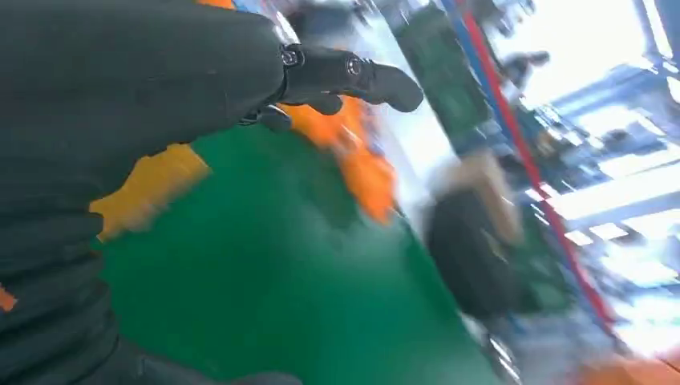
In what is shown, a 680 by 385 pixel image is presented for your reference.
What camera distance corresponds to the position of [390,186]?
0.526 meters

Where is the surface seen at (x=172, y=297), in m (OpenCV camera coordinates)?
(-0.143, 0.085, 0.281)

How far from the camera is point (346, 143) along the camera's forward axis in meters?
0.471

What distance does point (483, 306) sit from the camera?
66.3 centimetres

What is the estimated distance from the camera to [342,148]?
47.1cm

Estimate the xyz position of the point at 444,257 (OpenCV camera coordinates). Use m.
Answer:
(0.188, 0.119, 0.649)

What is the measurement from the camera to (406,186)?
66.9 cm

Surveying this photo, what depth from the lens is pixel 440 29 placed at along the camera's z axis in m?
1.874

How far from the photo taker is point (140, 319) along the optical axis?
0.256m

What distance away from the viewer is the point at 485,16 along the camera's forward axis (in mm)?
2786

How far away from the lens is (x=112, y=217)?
0.264 meters

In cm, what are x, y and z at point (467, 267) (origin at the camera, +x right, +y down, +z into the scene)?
(23.0, 13.7, 64.3)
